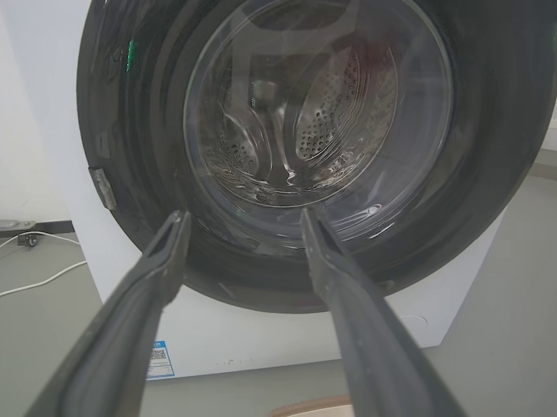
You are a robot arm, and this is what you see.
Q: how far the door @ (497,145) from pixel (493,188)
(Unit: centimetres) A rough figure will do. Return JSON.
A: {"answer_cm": 5}
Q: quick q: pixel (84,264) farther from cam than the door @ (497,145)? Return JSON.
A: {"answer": true}
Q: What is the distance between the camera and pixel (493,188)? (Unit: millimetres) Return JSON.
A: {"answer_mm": 355}
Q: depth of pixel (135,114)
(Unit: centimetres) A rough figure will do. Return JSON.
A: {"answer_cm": 27}
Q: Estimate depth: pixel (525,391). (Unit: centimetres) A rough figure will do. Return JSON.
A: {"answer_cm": 56}
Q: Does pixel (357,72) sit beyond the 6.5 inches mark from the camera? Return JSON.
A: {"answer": true}
